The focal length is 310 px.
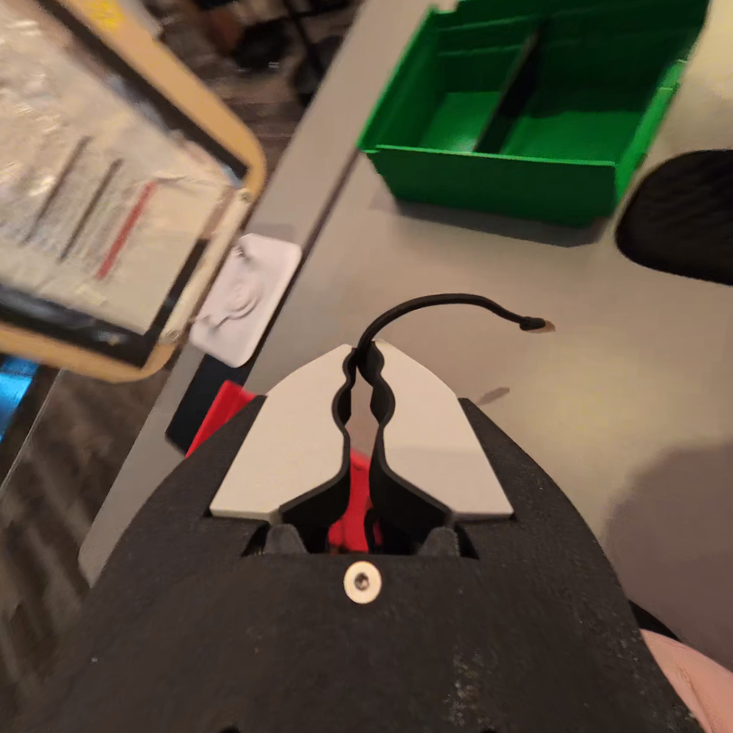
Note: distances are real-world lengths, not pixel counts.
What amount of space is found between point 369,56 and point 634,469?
2.513 ft

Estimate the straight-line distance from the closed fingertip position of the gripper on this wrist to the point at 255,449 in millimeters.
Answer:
78

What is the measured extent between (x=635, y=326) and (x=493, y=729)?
1.238 feet

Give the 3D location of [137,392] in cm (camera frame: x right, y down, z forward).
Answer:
(-133.8, 15.0, 179.4)

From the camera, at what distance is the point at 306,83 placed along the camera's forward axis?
5.625ft

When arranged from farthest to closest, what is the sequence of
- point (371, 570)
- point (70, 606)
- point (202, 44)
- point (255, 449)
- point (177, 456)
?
point (202, 44) > point (70, 606) > point (177, 456) > point (255, 449) > point (371, 570)

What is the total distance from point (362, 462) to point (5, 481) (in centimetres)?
320.6

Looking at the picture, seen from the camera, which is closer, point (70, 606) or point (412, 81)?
point (412, 81)

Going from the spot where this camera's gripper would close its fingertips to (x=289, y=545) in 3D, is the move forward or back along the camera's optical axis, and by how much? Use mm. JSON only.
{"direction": "back", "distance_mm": 87}

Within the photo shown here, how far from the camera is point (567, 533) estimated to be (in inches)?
2.38

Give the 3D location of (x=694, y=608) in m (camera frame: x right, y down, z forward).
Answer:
(0.261, 0.193, 0.244)

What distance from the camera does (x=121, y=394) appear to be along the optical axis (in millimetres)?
1847

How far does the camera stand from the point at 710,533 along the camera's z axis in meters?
0.251

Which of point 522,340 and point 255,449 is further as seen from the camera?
point 522,340

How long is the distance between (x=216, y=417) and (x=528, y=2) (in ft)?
1.956

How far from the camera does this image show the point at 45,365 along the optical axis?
2345 millimetres

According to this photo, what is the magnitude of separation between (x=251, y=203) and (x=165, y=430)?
40.8cm

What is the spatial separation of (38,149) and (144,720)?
440 mm

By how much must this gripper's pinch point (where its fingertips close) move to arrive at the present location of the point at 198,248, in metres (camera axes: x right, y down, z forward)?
(-0.205, -0.136, 0.233)

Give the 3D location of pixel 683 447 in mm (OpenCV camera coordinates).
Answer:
(278, 71, 270)

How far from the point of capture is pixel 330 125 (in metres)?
0.567

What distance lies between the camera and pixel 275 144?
1.815 m

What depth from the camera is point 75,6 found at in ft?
0.901

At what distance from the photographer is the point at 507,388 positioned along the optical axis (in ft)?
1.110

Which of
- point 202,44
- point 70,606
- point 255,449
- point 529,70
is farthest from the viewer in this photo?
point 202,44

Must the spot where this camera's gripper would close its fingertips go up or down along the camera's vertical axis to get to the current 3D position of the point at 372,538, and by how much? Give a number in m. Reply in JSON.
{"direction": "down", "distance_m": 0.199}

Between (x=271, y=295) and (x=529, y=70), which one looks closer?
(x=529, y=70)
